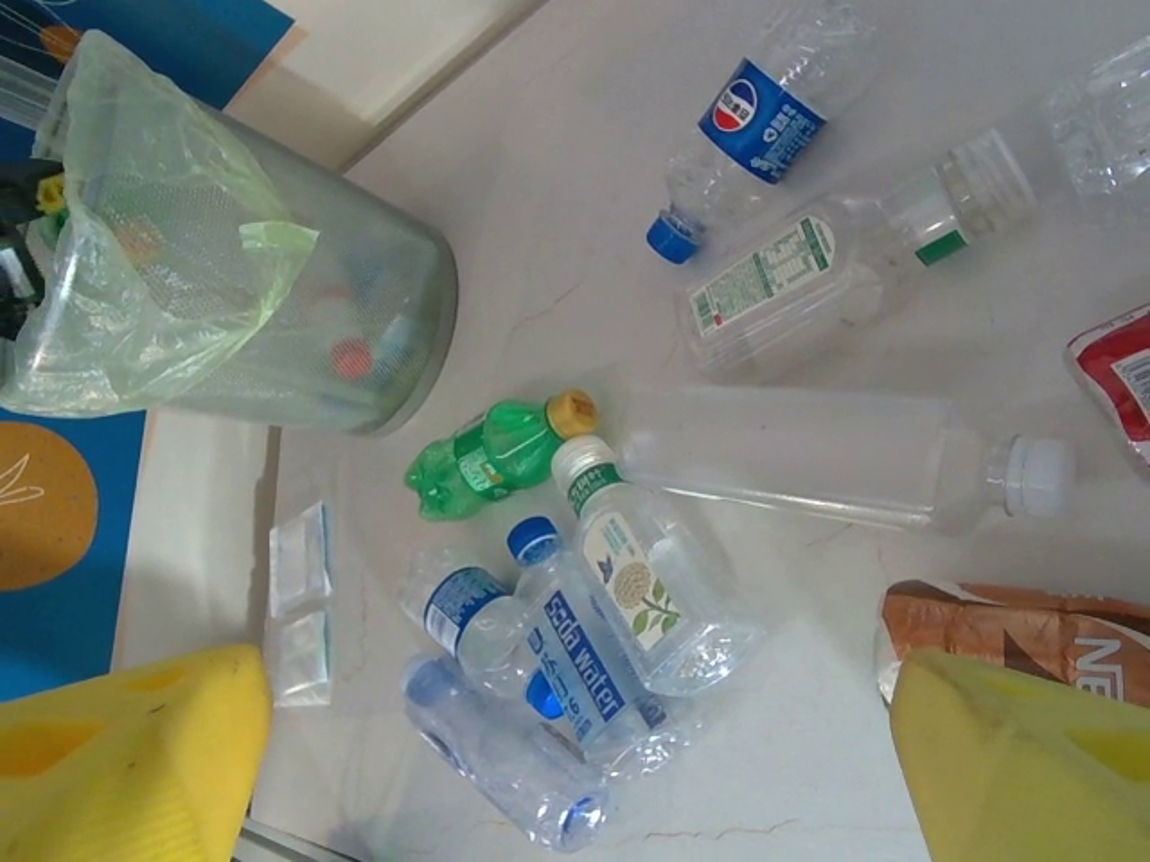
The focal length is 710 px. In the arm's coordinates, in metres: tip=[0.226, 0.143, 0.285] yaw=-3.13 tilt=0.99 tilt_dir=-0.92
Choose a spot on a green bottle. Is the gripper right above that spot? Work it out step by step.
Green bottle: at (496, 457)
Where the gripper would land: (994, 647)
Offset right in the picture ≈ -0.272 m
Offset up in the picture ≈ 0.113 m
Picture right, in the arm's axes = (cos(yaw), sin(yaw)) = (cos(-3.13), sin(-3.13)) = (-1.000, -0.012)
Picture up, in the arm's axes = (-sin(yaw), cos(yaw)) = (0.012, -1.000)
Move = offset right * picture right + offset up * picture up = -0.272 * (-1.000, -0.012) + 0.113 * (0.012, -1.000) = (0.273, -0.110) m
New position = tip + move = (0.226, 0.143) + (0.273, -0.110) = (0.499, 0.033) m
Length of the move = sqrt(0.273^2 + (-0.110)^2) = 0.294 m
Lined up (within 0.02 m)? 0.294 >= 0.02, so no
